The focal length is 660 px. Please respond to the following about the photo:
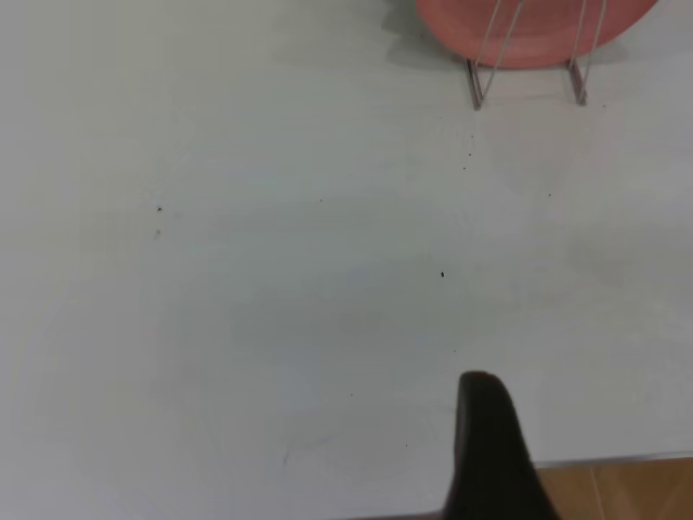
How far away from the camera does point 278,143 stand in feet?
1.729

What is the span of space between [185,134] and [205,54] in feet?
0.279

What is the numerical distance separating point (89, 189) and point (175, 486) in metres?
0.238

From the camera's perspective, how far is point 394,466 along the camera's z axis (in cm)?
41.3

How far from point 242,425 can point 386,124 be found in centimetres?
26.1

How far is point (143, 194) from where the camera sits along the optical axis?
20.00 inches

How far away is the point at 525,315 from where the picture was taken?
1.495ft

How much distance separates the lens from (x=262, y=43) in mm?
575

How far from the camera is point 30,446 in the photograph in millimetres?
424

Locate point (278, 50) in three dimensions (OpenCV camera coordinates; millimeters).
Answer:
(-64, -187, 571)

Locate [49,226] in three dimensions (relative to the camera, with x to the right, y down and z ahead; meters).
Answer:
(-0.226, -0.030, 0.497)

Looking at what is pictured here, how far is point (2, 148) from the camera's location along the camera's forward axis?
53.0 cm

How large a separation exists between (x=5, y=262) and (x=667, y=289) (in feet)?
1.539

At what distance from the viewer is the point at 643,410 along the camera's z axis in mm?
425

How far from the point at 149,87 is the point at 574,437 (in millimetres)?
423

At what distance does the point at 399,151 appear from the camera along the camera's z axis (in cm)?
52.1

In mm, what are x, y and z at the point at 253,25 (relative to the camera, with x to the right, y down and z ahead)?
(-88, -213, 585)

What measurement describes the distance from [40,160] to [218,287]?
186 mm
